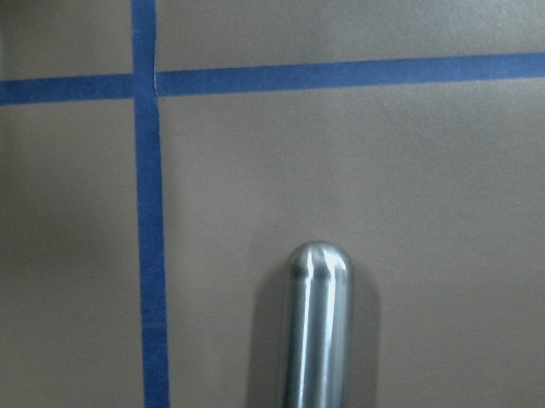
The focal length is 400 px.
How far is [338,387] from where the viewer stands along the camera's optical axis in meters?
0.134

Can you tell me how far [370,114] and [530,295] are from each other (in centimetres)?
9.2

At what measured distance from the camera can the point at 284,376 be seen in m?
0.139

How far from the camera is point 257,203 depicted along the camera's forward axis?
151 mm

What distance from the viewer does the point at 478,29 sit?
0.501 feet

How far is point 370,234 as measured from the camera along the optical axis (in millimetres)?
151

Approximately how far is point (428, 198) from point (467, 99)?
41mm

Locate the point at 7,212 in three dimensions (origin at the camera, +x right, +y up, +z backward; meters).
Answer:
(-0.103, -0.003, -0.153)

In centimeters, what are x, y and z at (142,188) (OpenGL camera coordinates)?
(-5.0, 0.7, -15.2)

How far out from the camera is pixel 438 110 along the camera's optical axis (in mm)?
152

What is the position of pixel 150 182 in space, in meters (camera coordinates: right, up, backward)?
(-0.047, 0.009, -0.152)

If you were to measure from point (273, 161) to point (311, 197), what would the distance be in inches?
0.78

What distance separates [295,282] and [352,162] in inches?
2.00

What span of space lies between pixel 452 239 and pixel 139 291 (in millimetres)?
121

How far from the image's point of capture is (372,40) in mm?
153

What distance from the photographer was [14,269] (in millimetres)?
152

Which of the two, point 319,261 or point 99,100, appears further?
point 99,100

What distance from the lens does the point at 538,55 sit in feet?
0.499

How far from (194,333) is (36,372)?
0.206 ft
